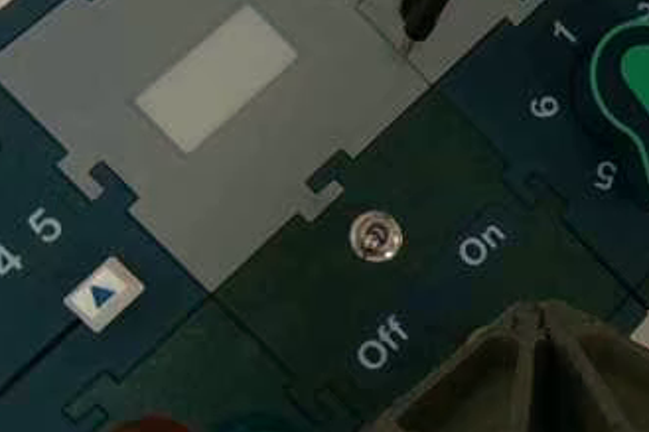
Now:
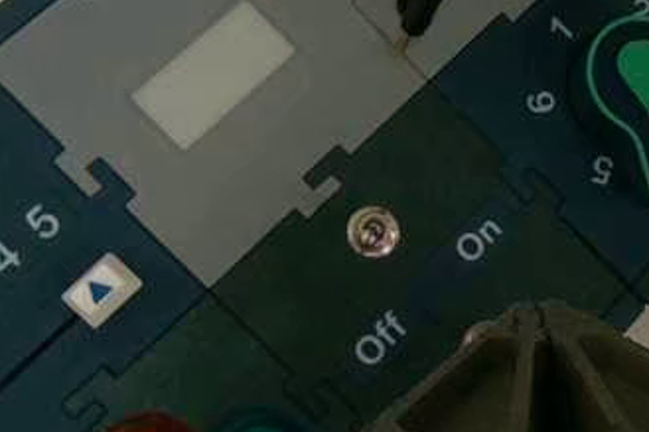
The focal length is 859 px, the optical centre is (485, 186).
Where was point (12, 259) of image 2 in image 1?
[14, 263]
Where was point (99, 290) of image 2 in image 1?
[101, 295]
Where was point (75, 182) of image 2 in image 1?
[78, 186]
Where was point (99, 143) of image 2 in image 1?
[102, 146]
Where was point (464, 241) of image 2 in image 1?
[467, 246]
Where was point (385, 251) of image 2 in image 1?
[388, 255]
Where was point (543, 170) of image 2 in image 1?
[546, 175]
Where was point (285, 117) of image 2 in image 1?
[288, 121]
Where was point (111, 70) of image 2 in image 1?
[114, 73]
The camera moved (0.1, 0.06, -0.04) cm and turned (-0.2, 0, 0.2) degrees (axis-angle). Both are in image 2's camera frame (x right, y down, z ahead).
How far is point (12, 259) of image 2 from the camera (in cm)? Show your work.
Match in image 1: (14, 263)
Lens distortion: small
With the camera's turn undone = (14, 263) rotated by (0.2, 0, -0.2) degrees = (14, 262)
Parallax in y = 262 - 259 = 3 px, too small to triangulate
Depth by eye ≈ 25.9 cm
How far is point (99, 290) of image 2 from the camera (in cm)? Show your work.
Match in image 1: (101, 295)
Lens distortion: small
With the camera's turn undone = (101, 295) rotated by (0.2, 0, -0.2) degrees = (102, 293)
Parallax in x = 102 - 99 = 3 px, too small to triangulate
Depth by eye ≈ 25.0 cm
